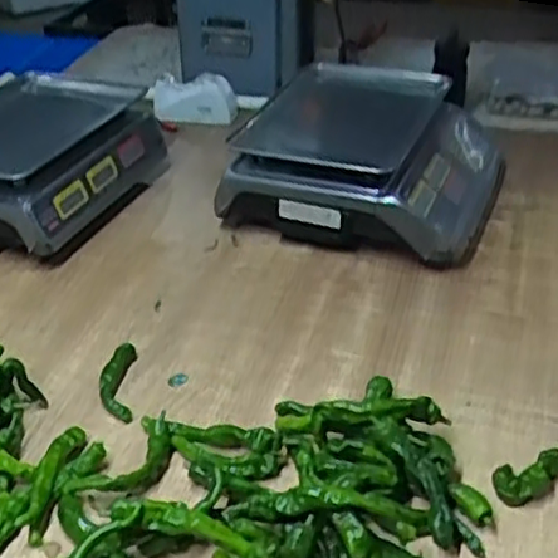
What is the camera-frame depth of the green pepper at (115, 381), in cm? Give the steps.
Edges: (123, 342), (118, 420)
Actual size across the line of sight ≈ 8.3 cm
Size in pixels = √((123 − 118)² + (420 − 342)²) = 78 px
Focal length ≈ 810 px
Depth = focal length × actual size ÷ size in pixels = 810 × 8.3 ÷ 78 = 86.2 cm
